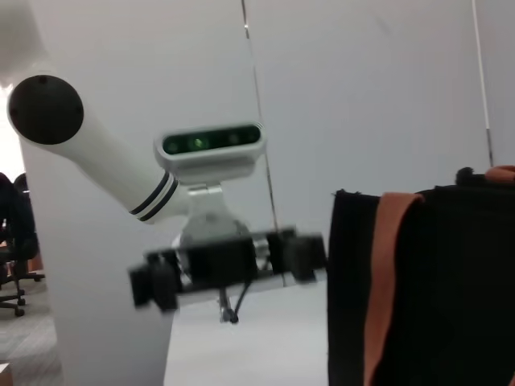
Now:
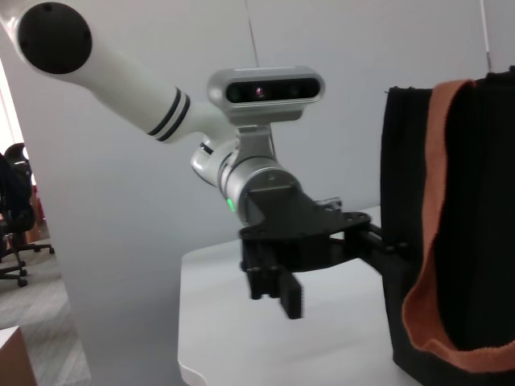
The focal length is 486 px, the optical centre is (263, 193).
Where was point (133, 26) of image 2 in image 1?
[145, 86]
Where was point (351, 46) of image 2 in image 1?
[353, 115]
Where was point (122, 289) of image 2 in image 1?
[111, 341]
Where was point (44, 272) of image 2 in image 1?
[42, 302]
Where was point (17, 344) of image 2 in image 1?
[3, 385]
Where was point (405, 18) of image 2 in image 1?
[407, 92]
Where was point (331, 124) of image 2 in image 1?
[330, 188]
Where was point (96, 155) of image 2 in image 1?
[97, 206]
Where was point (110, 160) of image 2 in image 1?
[111, 211]
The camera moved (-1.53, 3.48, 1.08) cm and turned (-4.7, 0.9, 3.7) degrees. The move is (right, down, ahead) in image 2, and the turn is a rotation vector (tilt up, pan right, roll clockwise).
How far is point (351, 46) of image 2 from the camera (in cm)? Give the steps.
Match in image 1: (353, 115)
Lens distortion: small
With the camera's turn undone = (353, 115) rotated by (4.7, -0.9, -3.7) degrees = (340, 68)
Shift in y = 68 − 46 = 22 px
Pixels from centre = 68 − 193 = -125 px
Depth = (focal length × move down − pixels from centre × move ahead) / shift = (486 × 3.48 − (-125) × 1.08) / 22 = (1691.28 − (-135)) / 22 = 1826.28 / 22 = 83.0 cm
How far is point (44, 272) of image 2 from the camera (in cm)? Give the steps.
Match in image 1: (42, 302)
Lens distortion: small
With the camera's turn undone = (42, 302) rotated by (4.7, -0.9, -3.7) degrees = (43, 275)
Shift in y = 275 − 272 = 3 px, too small to triangulate
Estimated depth ≈ 387.0 cm
